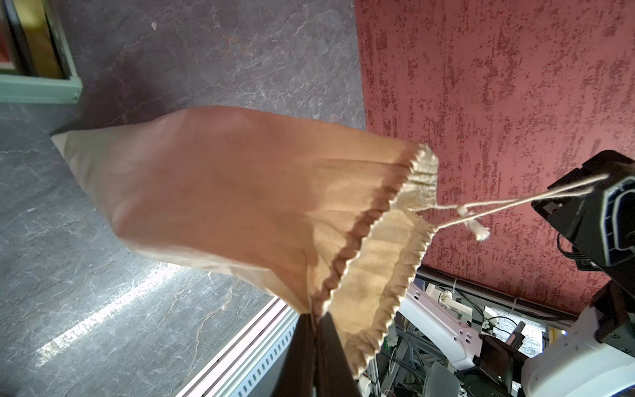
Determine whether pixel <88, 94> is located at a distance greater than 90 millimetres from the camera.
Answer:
yep
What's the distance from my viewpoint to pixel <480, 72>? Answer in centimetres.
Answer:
The camera is separated from pixel <480, 72> by 48.2 centimetres.
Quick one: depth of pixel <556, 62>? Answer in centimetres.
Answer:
The range from the camera to pixel <556, 62> is 41.0 centimetres.
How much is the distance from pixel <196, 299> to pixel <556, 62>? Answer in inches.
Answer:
Straight-line distance, pixel <196, 299> to pixel <556, 62>: 28.8 inches.
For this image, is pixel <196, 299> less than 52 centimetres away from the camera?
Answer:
yep
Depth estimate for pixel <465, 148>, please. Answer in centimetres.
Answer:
The camera is separated from pixel <465, 148> by 56.1 centimetres.
